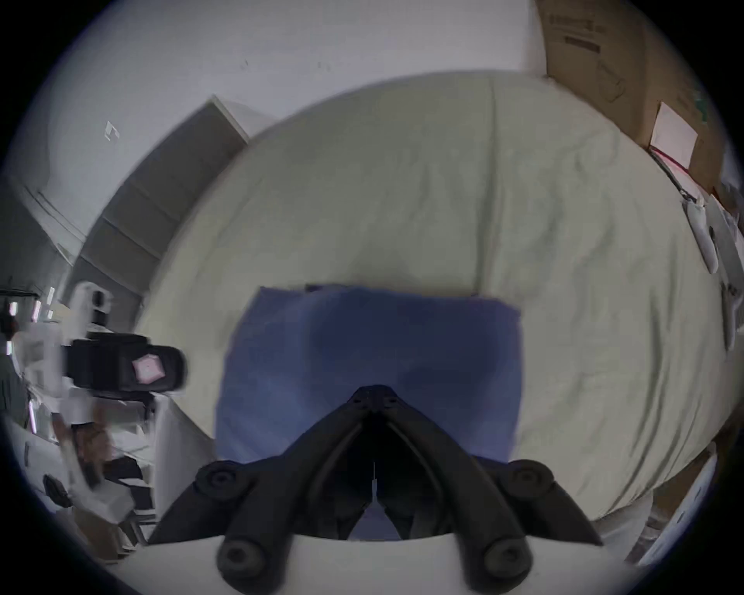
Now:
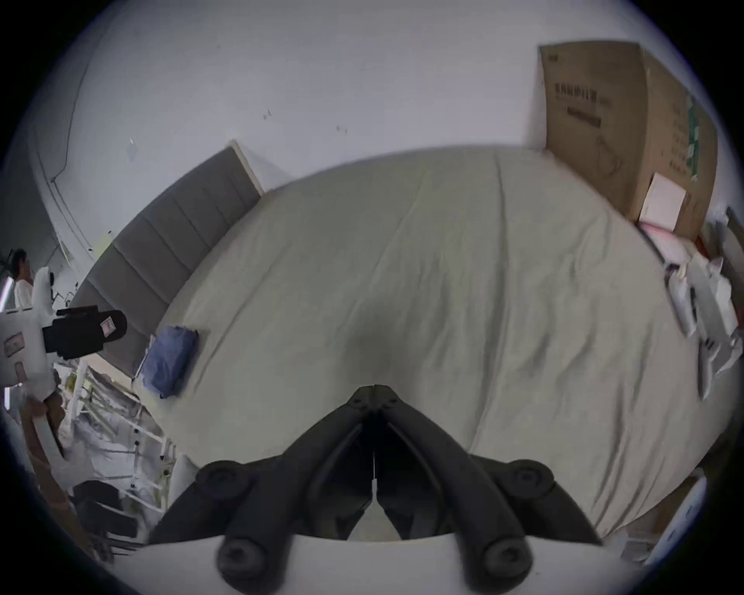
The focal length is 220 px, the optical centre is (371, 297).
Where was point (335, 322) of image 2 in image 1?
[305, 222]
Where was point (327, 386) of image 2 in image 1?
[290, 286]
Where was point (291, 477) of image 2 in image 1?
on the gripper
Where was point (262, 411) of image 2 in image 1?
[228, 329]
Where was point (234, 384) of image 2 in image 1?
[207, 309]
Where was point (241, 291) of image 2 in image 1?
[220, 223]
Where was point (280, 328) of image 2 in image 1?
[251, 243]
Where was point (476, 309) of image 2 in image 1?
[464, 189]
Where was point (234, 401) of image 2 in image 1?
[205, 326]
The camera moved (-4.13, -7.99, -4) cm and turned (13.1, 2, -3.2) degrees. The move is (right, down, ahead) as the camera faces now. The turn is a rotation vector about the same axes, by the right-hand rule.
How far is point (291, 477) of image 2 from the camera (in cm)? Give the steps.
Match in image 1: it moves with the camera, so can't triangulate
Estimated depth ≈ 4.2 cm
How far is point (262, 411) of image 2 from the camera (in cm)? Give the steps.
Match in image 1: (228, 329)
Lens distortion: too large to triangulate
Estimated depth ≈ 26.7 cm
